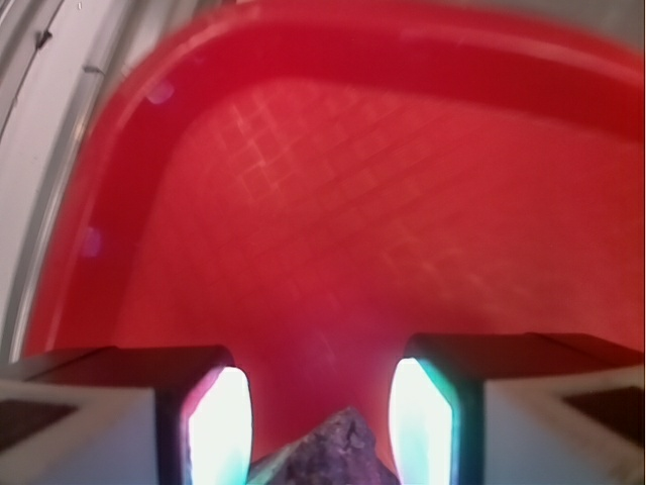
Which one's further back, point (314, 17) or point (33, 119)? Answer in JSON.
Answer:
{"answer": "point (33, 119)"}
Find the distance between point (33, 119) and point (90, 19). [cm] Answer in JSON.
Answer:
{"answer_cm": 5.0}
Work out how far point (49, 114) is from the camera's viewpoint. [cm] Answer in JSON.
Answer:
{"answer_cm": 13.1}
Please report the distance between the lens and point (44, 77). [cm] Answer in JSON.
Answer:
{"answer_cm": 13.5}
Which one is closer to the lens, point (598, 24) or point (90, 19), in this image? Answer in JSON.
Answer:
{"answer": "point (598, 24)"}
